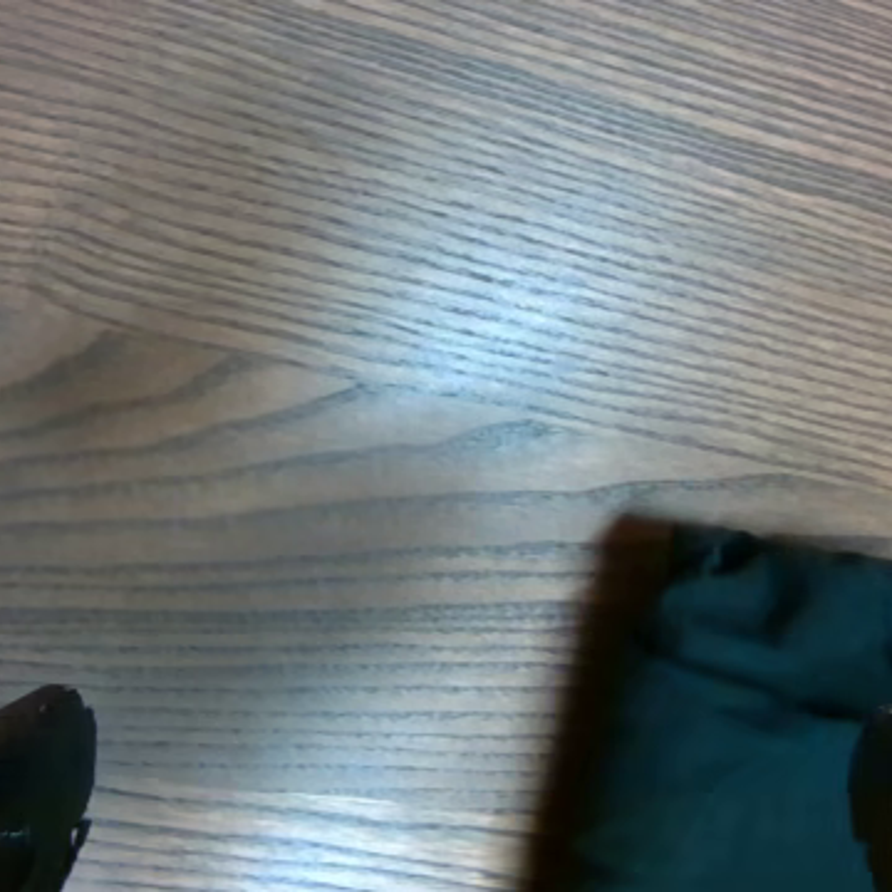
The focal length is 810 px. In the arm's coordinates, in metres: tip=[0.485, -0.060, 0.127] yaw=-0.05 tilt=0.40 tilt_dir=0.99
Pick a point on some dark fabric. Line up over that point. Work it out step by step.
Dark fabric: pixel (791, 635)
Going straight down, the gripper lands at: (376, 514)
Error right in the picture ≈ 0.118 m
Error up in the picture ≈ -0.036 m
Picture right, in the arm's axes = (cos(yaw), sin(yaw)) = (cos(-0.05), sin(-0.05)) = (0.999, -0.050)
Picture up, in the arm's axes = (-sin(yaw), cos(yaw)) = (0.050, 0.999)
Move = error right · picture right + error up · picture up = 0.118 · (0.999, -0.050) + (-0.036) · (0.050, 0.999) = (0.116, -0.042) m
New position = tip + move = (0.485, -0.060) + (0.116, -0.042) = (0.601, -0.102) m
Distance to move = √(0.116² + (-0.042)²) = 0.123 m
Lined up to begin with (within 0.02 m)? 0.123 ≥ 0.02, so no
